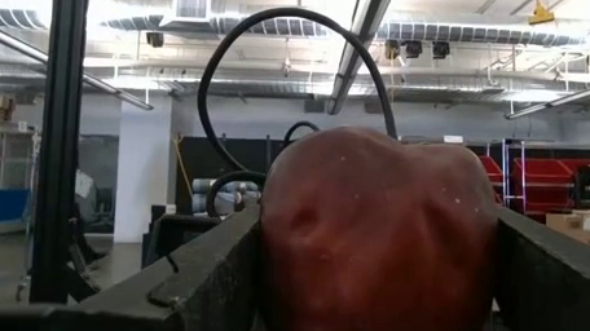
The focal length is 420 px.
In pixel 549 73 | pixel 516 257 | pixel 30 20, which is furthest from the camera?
pixel 549 73

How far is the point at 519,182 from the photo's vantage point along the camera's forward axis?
4082 millimetres

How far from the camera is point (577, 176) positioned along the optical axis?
3.792 m

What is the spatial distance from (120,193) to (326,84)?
9.193 ft

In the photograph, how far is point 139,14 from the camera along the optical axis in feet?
12.137

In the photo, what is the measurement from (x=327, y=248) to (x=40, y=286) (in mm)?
618

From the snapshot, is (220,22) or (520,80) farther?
(520,80)

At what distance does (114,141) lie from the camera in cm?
531.4

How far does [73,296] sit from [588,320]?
2.117 ft

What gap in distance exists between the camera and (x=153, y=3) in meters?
3.706

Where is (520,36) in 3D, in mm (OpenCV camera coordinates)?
(2097, -1193, 3617)

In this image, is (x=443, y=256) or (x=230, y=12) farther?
(x=230, y=12)

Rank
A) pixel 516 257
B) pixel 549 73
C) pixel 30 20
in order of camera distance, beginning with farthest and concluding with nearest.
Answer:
pixel 549 73 → pixel 30 20 → pixel 516 257

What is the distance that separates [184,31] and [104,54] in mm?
1374

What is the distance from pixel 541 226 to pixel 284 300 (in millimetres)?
57

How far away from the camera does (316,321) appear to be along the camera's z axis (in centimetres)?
8.6

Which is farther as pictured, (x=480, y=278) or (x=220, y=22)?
(x=220, y=22)

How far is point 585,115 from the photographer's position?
15.572 ft

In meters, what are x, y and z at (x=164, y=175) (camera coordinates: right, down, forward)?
(-1.573, 0.113, 5.240)

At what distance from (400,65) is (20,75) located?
4203 millimetres

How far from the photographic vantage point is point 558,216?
9.326 ft

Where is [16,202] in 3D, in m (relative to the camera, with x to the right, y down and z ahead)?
(-2.448, 0.320, 3.875)

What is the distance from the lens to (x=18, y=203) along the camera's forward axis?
390.8cm
